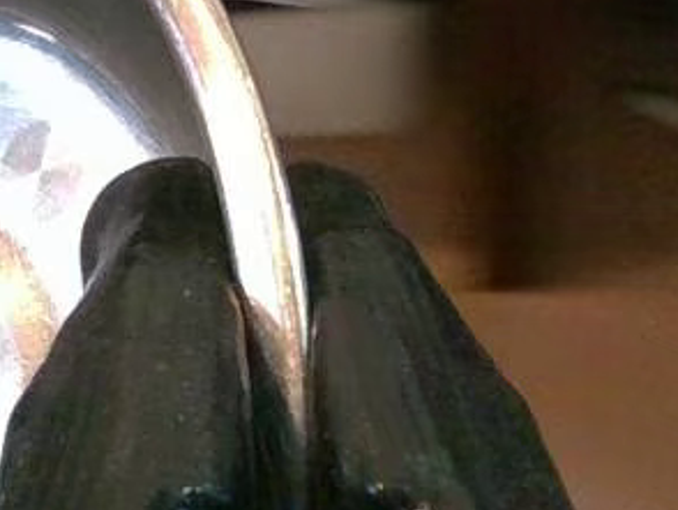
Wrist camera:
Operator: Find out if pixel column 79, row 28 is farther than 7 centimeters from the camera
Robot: Yes
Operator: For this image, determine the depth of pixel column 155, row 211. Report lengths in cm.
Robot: 8.0 centimeters
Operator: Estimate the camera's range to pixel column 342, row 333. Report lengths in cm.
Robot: 6.9 centimeters
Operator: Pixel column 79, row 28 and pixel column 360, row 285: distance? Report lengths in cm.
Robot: 7.1 centimeters
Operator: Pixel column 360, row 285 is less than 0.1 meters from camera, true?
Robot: Yes
